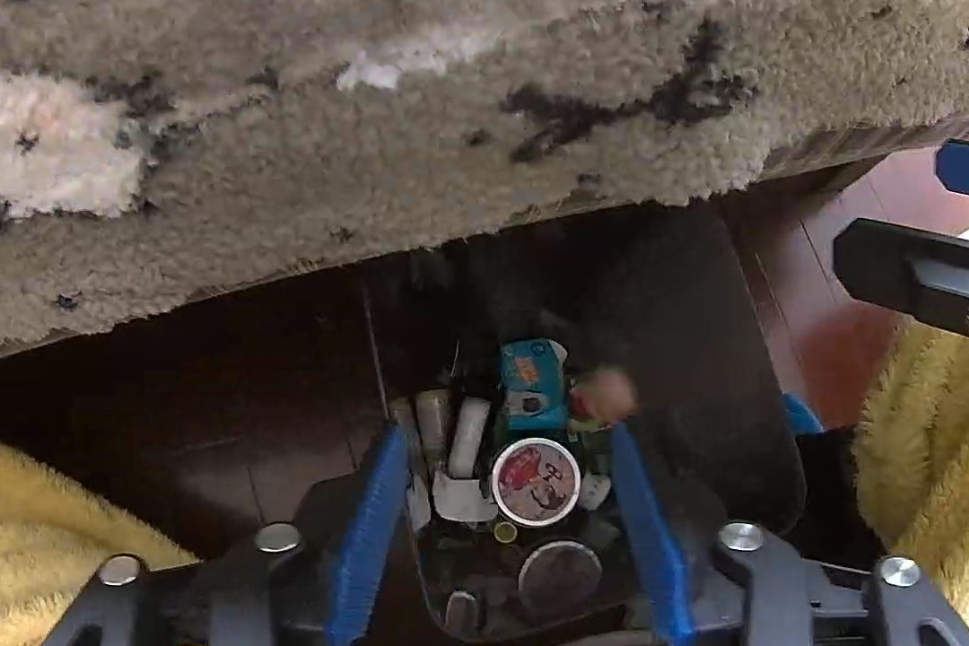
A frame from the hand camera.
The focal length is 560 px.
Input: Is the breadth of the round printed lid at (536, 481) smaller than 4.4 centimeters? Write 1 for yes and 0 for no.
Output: 0
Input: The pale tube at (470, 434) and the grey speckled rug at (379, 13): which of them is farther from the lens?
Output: The pale tube
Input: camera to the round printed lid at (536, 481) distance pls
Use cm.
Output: About 39 centimeters
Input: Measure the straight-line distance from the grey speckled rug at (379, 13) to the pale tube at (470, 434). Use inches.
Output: About 13 inches
